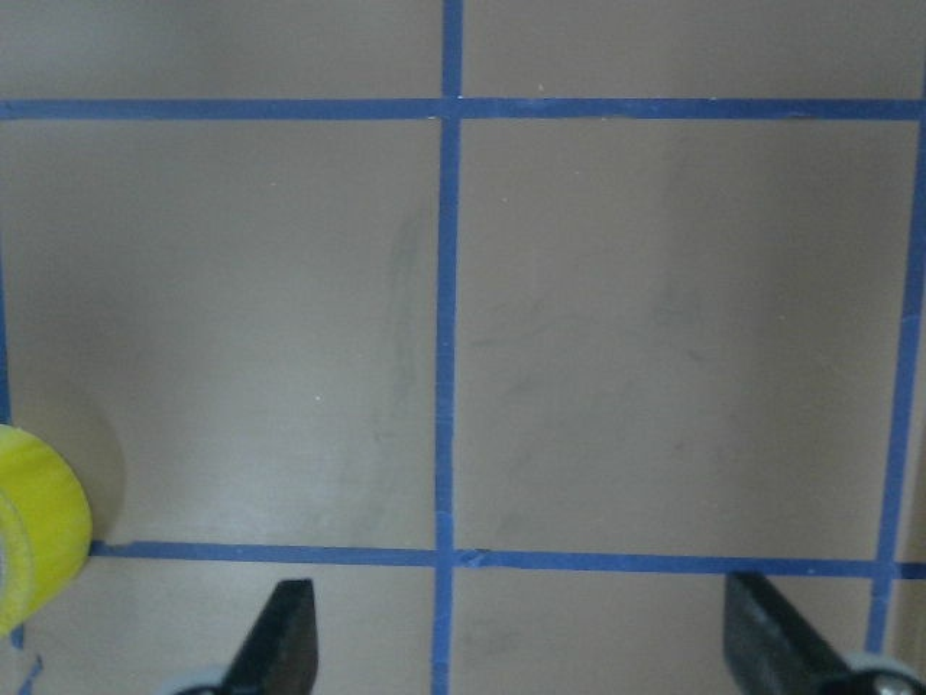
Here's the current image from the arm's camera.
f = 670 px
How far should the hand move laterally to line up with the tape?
22.9 centimetres left
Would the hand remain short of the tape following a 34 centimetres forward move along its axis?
No
